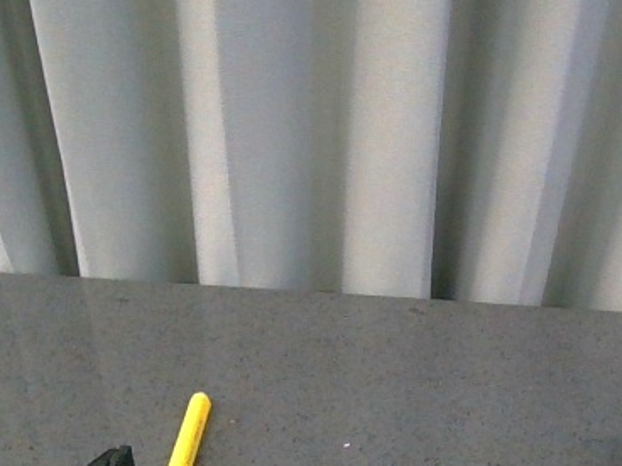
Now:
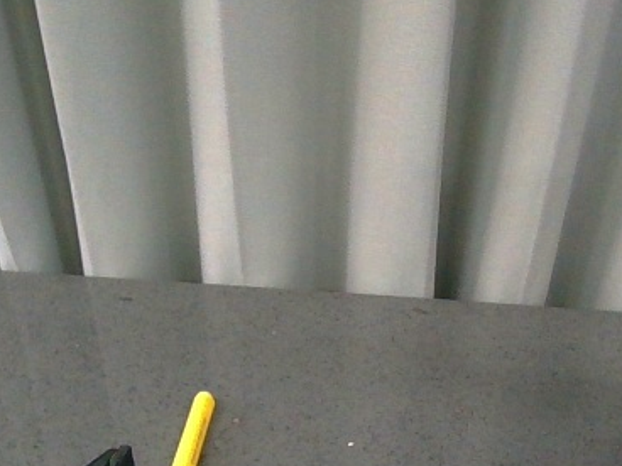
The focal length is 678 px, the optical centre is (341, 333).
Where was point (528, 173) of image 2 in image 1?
[523, 173]
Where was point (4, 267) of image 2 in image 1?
[0, 269]
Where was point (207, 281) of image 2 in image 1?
[203, 282]
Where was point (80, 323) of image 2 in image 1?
[76, 325]
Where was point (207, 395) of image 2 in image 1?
[202, 397]
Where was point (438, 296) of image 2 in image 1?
[435, 296]
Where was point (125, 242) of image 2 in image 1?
[122, 243]
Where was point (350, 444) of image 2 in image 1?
[346, 445]
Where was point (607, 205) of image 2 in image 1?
[603, 205]
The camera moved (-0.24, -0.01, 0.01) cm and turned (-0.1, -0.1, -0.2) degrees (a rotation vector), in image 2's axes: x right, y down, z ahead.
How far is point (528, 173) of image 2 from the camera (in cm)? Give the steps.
Match in image 1: (523, 173)
Lens distortion: small
With the camera's turn undone = (523, 173) rotated by (0.1, 0.1, 0.2) degrees = (525, 172)
Disparity in x = 525 - 528 = -3 px, too small to triangulate
Depth ≈ 60.1 cm
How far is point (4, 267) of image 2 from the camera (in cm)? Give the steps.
Match in image 1: (0, 269)
Lens distortion: small
With the camera's turn undone = (0, 269) rotated by (0.1, 0.1, 0.2) degrees = (2, 267)
Disparity in x = 2 - 4 = -2 px, too small to triangulate
Depth ≈ 68.6 cm
